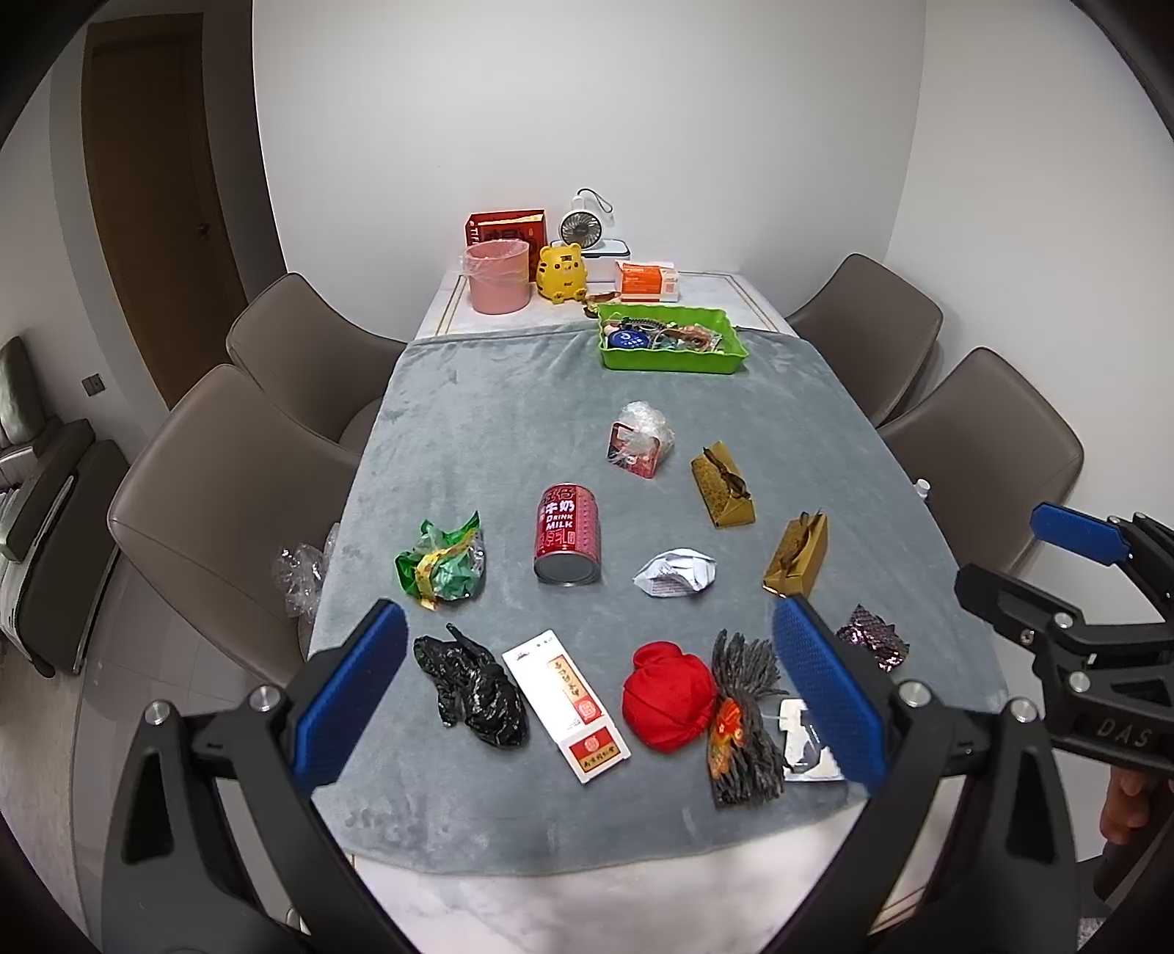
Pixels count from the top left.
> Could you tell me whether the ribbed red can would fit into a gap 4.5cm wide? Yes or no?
No
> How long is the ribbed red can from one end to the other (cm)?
I'd say 10.4cm.
